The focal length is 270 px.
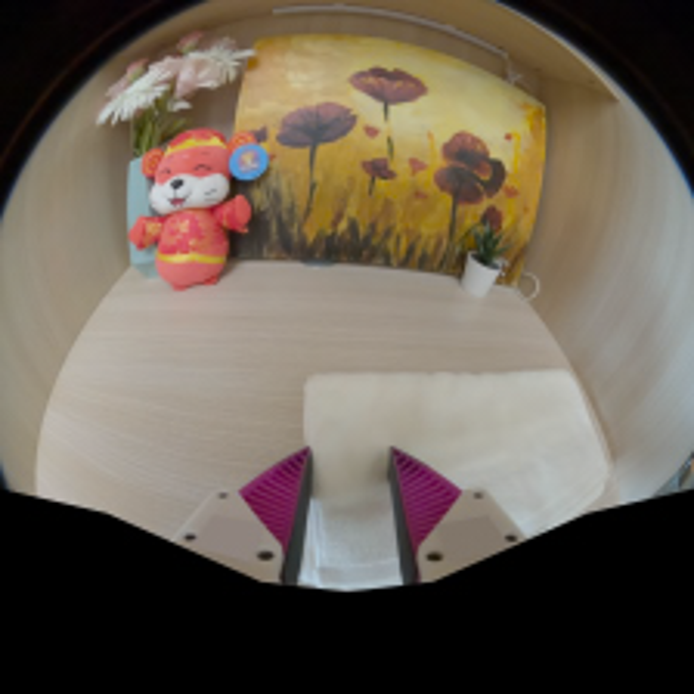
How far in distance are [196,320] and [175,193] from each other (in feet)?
0.519

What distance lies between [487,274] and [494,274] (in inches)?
0.43

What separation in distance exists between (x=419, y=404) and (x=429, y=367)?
54 millimetres

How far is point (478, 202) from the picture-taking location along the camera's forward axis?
1.107 ft

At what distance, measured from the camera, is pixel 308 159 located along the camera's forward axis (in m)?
0.294

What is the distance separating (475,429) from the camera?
21.7 cm

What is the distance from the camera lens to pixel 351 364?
10.44 inches

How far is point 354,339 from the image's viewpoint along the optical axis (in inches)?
11.37

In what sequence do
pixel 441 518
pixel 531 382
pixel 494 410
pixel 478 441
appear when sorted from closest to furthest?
pixel 441 518 → pixel 478 441 → pixel 494 410 → pixel 531 382

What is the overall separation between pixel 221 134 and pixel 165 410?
33.6cm

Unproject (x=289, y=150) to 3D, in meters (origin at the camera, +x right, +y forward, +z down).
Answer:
(-0.077, 0.283, -0.259)

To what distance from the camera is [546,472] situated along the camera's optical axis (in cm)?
18.0

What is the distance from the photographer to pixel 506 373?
271mm

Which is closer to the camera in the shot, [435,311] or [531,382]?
[531,382]

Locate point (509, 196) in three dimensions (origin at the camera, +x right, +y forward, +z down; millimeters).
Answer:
(261, 328, -241)

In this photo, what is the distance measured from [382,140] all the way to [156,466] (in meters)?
0.443

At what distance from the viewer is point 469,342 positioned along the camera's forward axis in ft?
1.010

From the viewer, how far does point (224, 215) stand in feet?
0.932

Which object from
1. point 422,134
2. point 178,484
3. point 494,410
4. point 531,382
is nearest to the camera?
point 178,484

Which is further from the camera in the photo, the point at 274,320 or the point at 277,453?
the point at 274,320

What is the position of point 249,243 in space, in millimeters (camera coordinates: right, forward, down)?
(-143, 358, -150)

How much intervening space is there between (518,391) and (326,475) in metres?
0.214

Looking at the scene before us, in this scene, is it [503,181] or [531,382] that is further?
[503,181]
